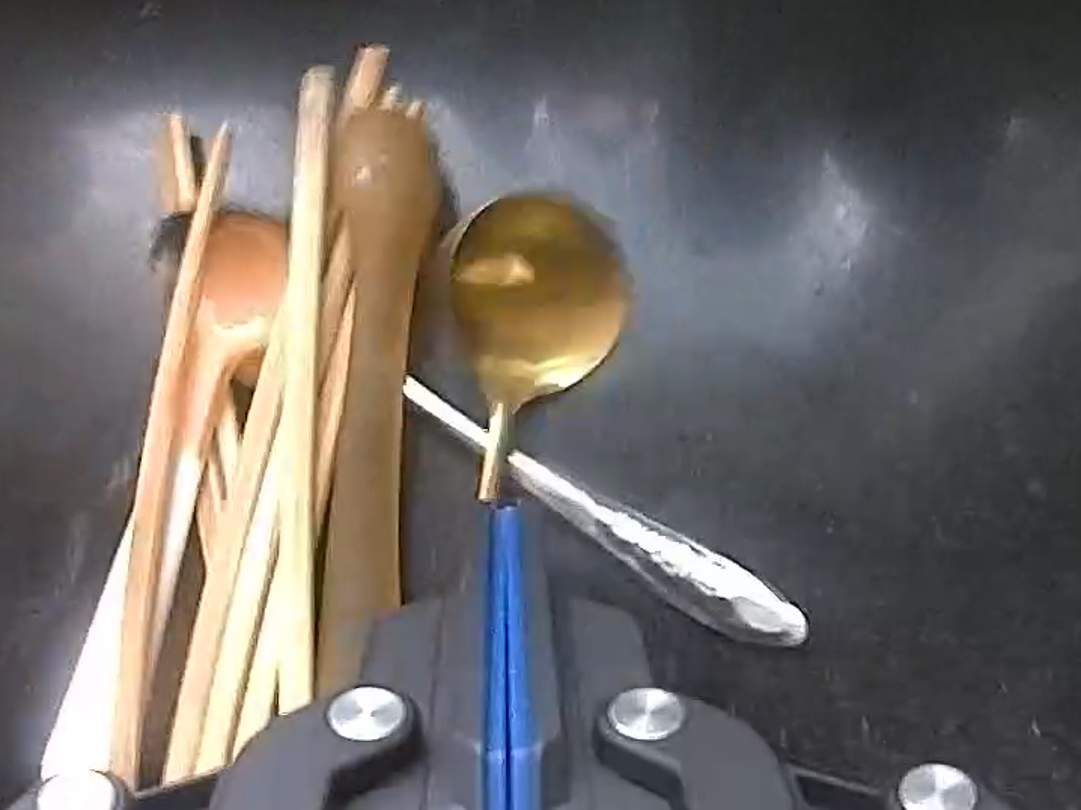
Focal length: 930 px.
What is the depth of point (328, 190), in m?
0.202
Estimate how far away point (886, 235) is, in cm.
19.7
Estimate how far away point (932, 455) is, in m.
0.179
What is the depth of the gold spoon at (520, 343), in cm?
20.2
